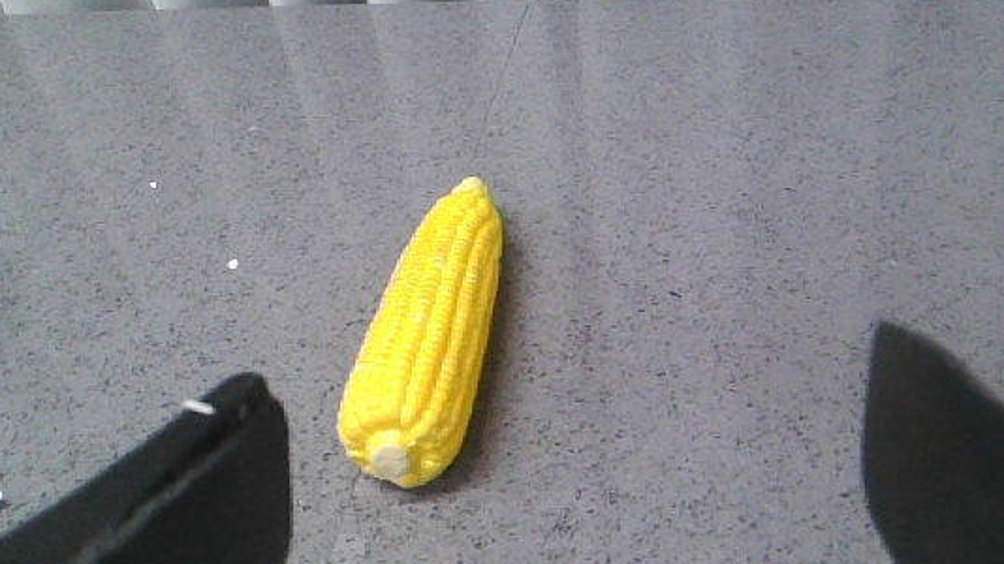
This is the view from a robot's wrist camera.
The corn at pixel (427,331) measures 1.9 in across.
